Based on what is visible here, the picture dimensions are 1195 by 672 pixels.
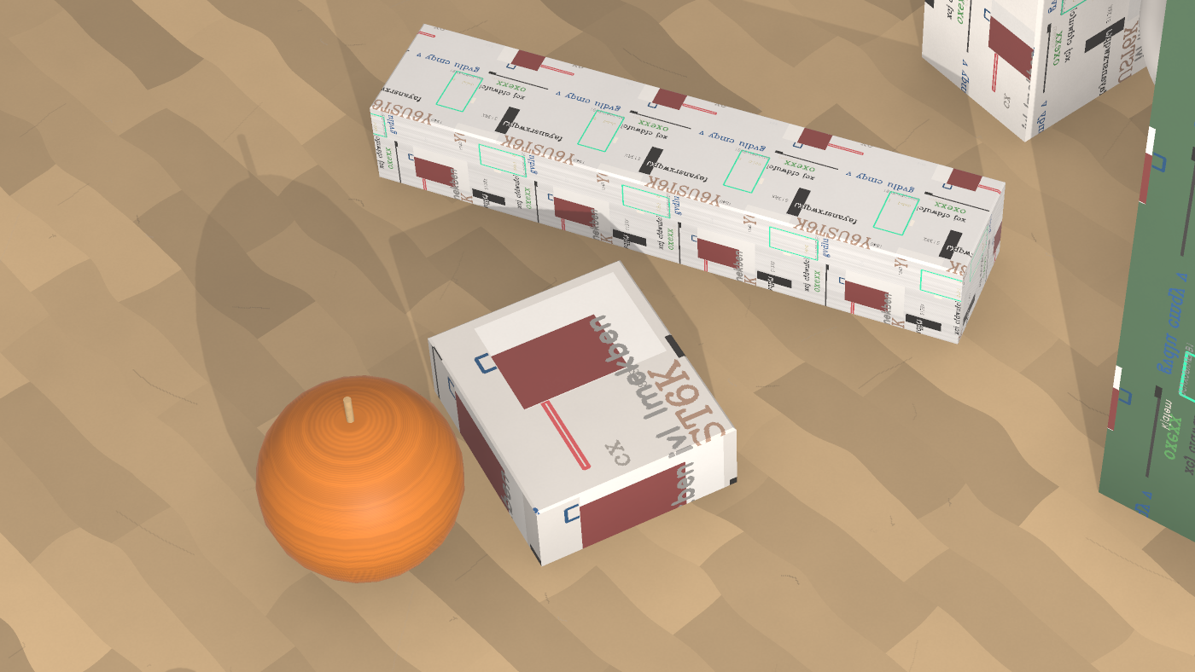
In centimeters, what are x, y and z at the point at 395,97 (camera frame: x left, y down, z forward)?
(7.1, -8.4, 108.7)

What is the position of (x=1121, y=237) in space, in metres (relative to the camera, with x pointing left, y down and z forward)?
(-0.184, -0.035, 1.080)

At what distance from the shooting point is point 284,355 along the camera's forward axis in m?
1.062

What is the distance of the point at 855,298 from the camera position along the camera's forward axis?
1.055 metres

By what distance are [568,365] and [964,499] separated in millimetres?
137

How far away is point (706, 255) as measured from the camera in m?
1.071

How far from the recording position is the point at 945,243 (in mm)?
1032

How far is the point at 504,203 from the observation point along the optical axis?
109.5 cm

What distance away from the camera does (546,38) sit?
1155mm

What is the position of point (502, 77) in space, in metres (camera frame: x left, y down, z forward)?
(0.034, -0.092, 1.091)

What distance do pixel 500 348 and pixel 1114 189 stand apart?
23.5cm

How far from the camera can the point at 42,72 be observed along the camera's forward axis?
115.5 cm

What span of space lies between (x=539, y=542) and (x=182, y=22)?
29.4 cm

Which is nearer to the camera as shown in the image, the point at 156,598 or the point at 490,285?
the point at 156,598

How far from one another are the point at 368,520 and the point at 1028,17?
298mm

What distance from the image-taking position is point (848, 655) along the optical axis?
0.973m

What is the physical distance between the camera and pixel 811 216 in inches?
41.05

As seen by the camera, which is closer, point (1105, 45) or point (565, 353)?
point (565, 353)

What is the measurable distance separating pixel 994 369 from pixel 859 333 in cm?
4.8

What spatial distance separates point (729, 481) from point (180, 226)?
0.229 m
